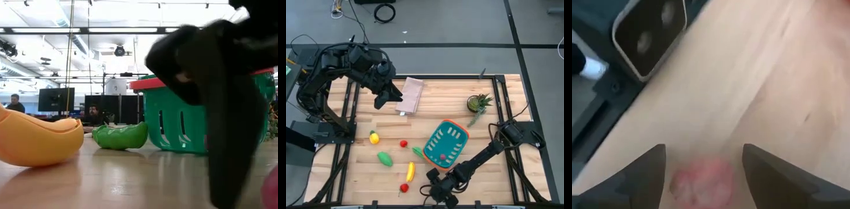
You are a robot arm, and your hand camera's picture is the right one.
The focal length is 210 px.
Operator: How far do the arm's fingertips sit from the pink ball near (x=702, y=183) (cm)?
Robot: 1.8 cm
